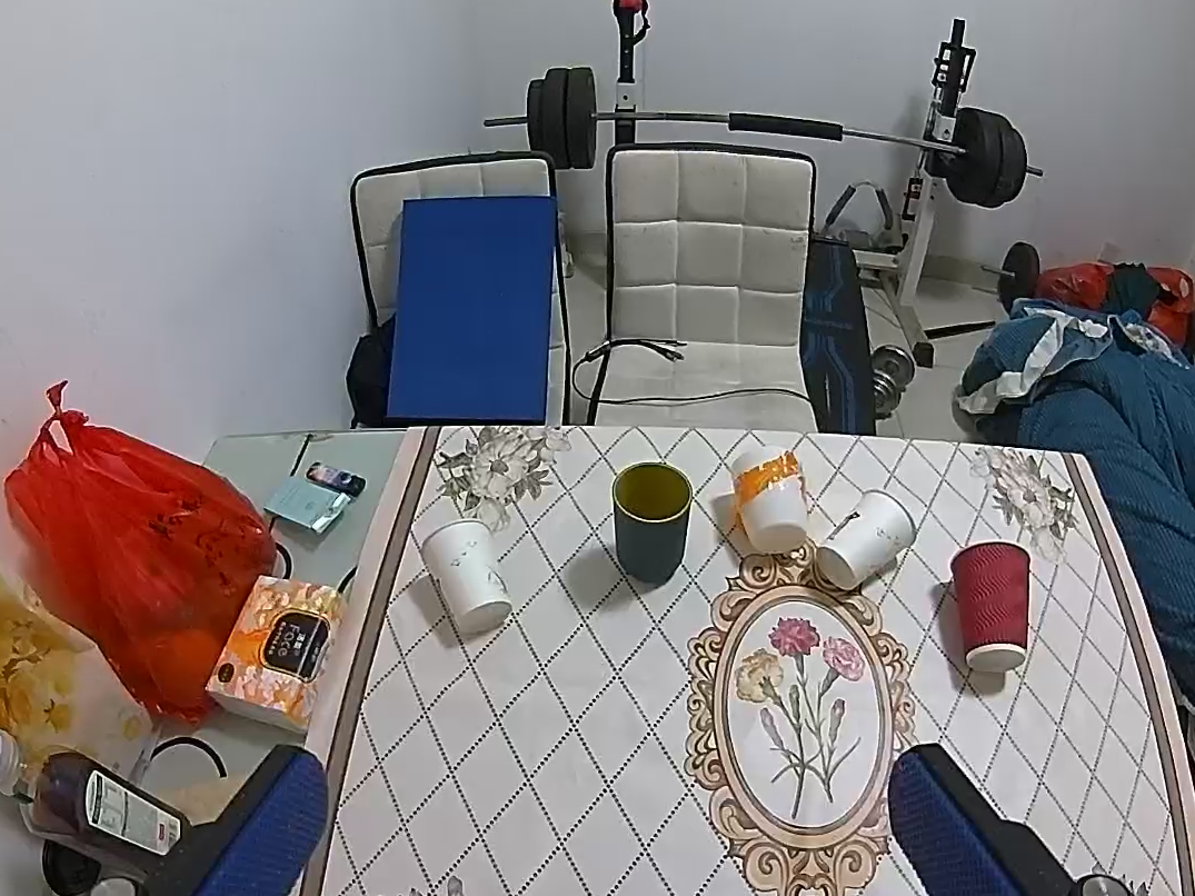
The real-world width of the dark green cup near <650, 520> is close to 6.6 cm.
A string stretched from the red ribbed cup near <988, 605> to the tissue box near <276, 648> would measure 66.0 cm.
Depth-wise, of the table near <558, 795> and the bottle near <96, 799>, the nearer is the bottle.
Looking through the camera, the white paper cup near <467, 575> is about 61.0 cm away.
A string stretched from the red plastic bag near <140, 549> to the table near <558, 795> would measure 43.8 cm.
